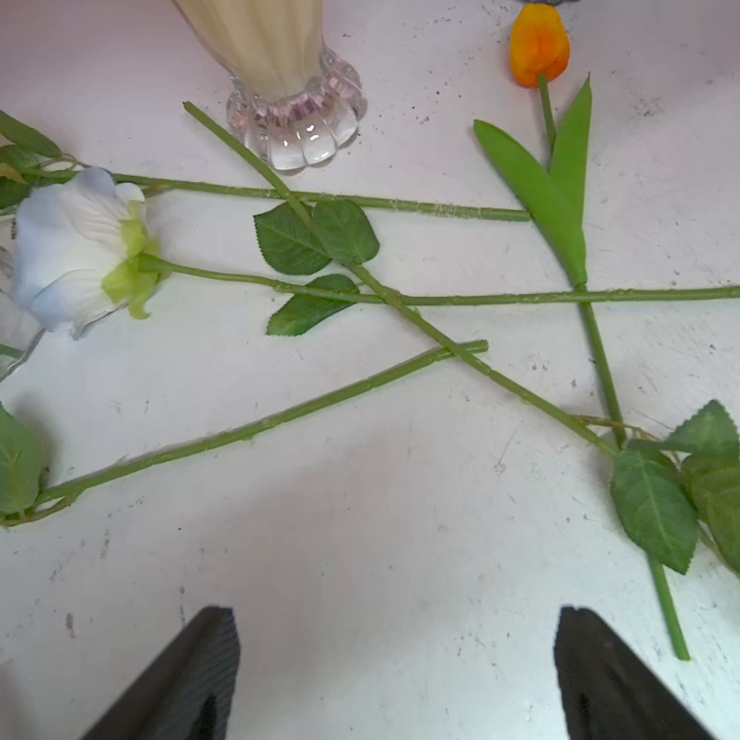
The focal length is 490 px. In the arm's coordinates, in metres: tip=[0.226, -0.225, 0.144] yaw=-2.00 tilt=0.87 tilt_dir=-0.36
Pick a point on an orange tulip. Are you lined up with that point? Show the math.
Orange tulip: at (537, 34)
Going straight down, the gripper lands at: (419, 604)
Error right in the image: about 0.079 m
Error up in the image: about 0.282 m
Image right, in the arm's axes = (cos(yaw), sin(yaw)) = (cos(-2.00), sin(-2.00)) = (-0.416, -0.909)
Image up, in the arm's axes = (-sin(yaw), cos(yaw)) = (0.909, -0.416)
Move = error right * image right + error up * image up = 0.079 * (-0.416, -0.909) + 0.282 * (0.909, -0.416) = (0.223, -0.189) m
Target = tip + move = (0.226, -0.225) + (0.223, -0.189) = (0.449, -0.414) m
Length of the move = sqrt(0.223^2 + (-0.189)^2) = 0.292 m
Lined up (within 0.02 m)? 0.292 >= 0.02, so no
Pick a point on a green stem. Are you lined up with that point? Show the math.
Green stem: at (172, 453)
Going straight down, the gripper lands at: (419, 604)
Error right in the image: about -0.124 m
Error up in the image: about 0.067 m
Image right, in the arm's axes = (cos(yaw), sin(yaw)) = (cos(-2.00), sin(-2.00)) = (-0.416, -0.909)
Image up, in the arm's axes = (-sin(yaw), cos(yaw)) = (0.909, -0.416)
Move = error right * image right + error up * image up = -0.124 * (-0.416, -0.909) + 0.067 * (0.909, -0.416) = (0.112, 0.085) m
Target = tip + move = (0.226, -0.225) + (0.112, 0.085) = (0.338, -0.140) m
Length of the move = sqrt(0.112^2 + 0.085^2) = 0.141 m
Lined up (within 0.02 m)? 0.141 >= 0.02, so no
